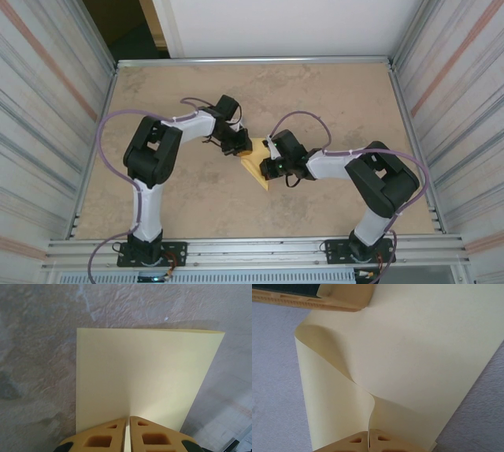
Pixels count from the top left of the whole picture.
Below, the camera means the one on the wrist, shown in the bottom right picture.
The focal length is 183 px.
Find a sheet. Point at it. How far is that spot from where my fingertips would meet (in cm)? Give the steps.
Where the fingertips would meet: at (370, 438), depth ≈ 9.4 cm
Sheet: at (421, 346), depth ≈ 8.7 cm
Ahead = object depth - fingertip depth = 8.7 - 9.4 = -0.7 cm
Right of the fingertips ≈ 2.4 cm
Down from the fingertips ≈ -4.7 cm
Straight-line distance = √(ahead² + right² + down²) = √((-0.7)² + 2.4² + (-4.7)²) = 5.3 cm
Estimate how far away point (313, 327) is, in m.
0.116
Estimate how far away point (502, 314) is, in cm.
7.4
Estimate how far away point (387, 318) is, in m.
0.096
